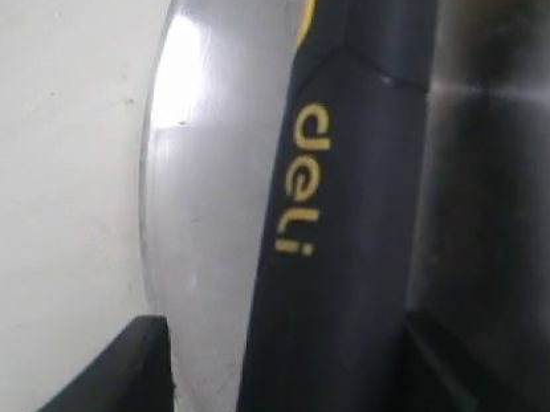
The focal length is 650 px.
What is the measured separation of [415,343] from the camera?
103mm

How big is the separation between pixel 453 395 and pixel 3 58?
1.038 feet

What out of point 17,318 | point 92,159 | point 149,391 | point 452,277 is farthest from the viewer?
point 17,318

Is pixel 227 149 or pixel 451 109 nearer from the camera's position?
pixel 451 109

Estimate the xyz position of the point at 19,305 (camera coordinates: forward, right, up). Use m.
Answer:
(0.281, -0.109, -0.042)

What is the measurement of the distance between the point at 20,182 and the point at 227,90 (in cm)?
16.3

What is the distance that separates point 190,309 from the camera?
0.173 meters

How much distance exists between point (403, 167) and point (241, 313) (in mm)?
73

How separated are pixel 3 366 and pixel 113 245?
9.5cm

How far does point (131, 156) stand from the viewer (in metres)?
0.232

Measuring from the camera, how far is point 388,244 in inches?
4.12

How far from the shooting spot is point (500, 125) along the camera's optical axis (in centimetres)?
12.7

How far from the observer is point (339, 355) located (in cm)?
10.1

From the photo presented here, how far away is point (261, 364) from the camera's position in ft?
0.351

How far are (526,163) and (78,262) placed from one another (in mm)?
178

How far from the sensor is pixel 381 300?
10.4 centimetres

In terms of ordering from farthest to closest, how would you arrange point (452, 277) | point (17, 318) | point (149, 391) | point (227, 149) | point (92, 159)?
1. point (17, 318)
2. point (92, 159)
3. point (227, 149)
4. point (452, 277)
5. point (149, 391)

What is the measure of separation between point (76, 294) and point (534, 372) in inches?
6.98

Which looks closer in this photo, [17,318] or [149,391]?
[149,391]

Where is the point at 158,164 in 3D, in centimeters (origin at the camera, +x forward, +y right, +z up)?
(18.8, -3.4, 1.2)

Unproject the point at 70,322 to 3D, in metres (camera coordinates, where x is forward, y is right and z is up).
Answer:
(0.247, -0.076, -0.044)

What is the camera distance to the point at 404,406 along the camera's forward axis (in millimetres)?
100

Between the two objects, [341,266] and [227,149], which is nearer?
[341,266]
